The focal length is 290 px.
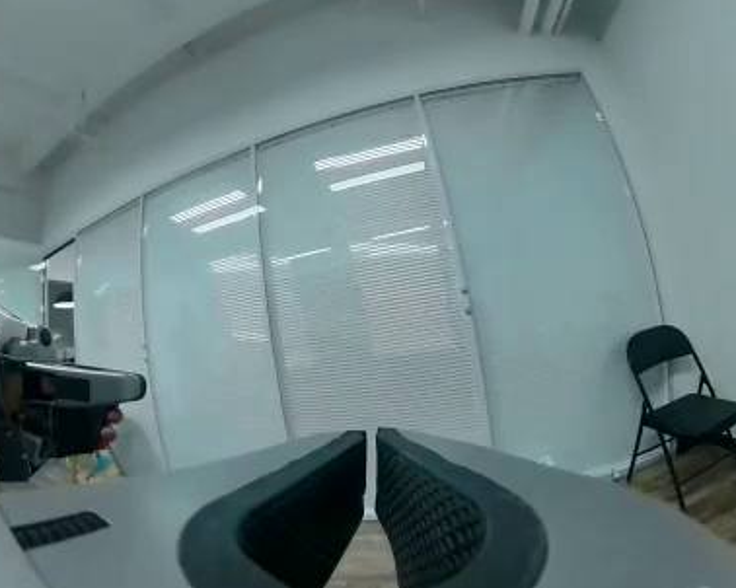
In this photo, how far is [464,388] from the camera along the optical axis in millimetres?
1439

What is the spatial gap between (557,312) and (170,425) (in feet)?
8.515

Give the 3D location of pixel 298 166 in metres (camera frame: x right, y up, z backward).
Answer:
(-0.428, 0.783, -1.699)

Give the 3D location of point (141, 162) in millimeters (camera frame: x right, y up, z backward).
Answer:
(-1950, 1110, -2039)

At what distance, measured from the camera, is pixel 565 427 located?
1.319 m

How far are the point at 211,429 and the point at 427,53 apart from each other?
2840 mm

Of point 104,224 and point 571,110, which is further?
point 104,224

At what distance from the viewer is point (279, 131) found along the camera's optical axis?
1.725 meters

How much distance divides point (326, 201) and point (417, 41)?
1273 mm

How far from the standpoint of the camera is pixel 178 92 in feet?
6.534

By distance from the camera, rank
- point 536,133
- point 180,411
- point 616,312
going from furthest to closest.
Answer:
point 180,411
point 536,133
point 616,312

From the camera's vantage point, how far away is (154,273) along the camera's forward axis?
1907 mm

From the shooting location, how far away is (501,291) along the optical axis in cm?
142.5

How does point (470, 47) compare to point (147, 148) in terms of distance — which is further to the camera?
point (147, 148)

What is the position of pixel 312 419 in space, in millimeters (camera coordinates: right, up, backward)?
(-318, -718, -1602)

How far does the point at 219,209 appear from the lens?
1807 millimetres

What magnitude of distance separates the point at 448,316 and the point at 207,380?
1.552 m

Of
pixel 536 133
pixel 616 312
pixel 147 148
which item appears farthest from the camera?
pixel 147 148

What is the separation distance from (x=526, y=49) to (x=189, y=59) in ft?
9.054

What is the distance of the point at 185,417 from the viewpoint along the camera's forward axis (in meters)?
1.788

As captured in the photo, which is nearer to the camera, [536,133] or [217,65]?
[536,133]

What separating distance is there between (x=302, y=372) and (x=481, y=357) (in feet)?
3.210

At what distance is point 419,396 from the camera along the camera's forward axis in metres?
1.485
